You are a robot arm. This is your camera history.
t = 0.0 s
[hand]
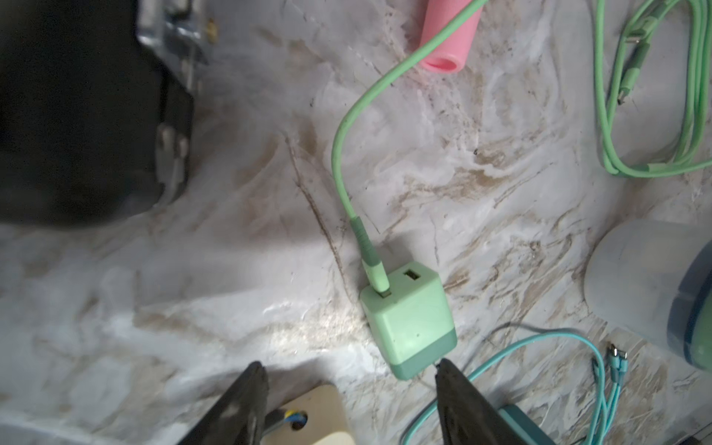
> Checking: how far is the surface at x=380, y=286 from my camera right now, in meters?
0.125 m
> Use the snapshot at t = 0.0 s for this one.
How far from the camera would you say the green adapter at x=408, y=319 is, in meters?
0.127 m
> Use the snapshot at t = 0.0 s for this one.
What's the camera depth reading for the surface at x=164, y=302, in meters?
0.111 m
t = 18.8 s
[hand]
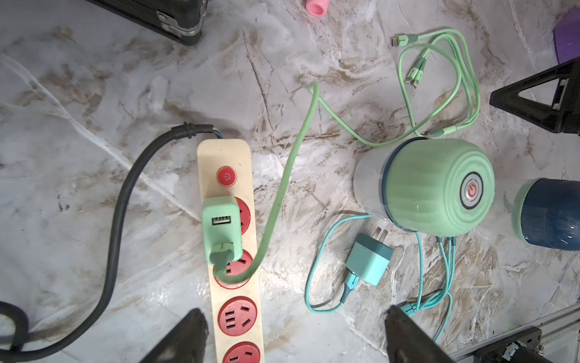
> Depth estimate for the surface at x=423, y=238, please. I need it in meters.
0.329 m
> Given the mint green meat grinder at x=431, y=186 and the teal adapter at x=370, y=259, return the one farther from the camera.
The teal adapter
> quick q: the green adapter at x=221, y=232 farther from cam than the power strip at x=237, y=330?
No
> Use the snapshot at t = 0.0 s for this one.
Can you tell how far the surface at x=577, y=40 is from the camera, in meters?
0.153 m
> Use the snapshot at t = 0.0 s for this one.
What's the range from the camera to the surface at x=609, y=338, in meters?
0.246 m
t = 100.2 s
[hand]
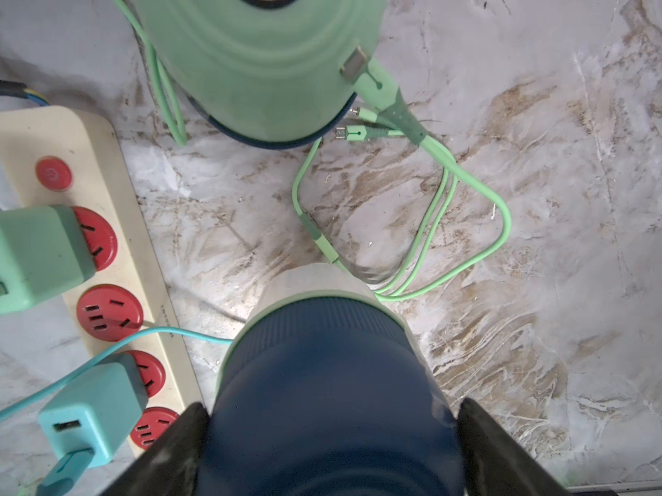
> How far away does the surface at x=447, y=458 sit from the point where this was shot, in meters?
0.071 m
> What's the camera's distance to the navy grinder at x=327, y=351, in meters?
0.079 m
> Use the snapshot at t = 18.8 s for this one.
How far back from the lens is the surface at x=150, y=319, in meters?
0.216 m
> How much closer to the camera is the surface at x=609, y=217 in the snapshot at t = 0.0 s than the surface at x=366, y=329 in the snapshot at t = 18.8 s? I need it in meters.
0.100 m
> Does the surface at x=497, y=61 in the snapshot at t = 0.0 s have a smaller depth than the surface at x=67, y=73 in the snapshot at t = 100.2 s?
Yes
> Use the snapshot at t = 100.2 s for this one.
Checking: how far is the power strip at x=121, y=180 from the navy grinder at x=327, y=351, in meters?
0.178 m
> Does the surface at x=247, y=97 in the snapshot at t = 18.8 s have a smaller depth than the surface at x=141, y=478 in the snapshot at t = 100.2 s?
No
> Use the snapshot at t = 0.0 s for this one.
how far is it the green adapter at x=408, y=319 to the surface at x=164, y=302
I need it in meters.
0.113 m
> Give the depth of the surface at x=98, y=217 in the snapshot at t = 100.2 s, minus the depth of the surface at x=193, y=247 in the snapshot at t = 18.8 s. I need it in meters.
-0.061 m
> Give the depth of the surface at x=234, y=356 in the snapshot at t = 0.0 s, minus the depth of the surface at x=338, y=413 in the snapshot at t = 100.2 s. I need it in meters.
0.060 m
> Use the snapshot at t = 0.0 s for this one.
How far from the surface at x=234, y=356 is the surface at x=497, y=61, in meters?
0.204 m
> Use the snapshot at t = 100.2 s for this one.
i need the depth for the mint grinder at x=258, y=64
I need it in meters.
0.086 m
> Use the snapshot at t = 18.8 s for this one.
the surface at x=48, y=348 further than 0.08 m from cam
Yes
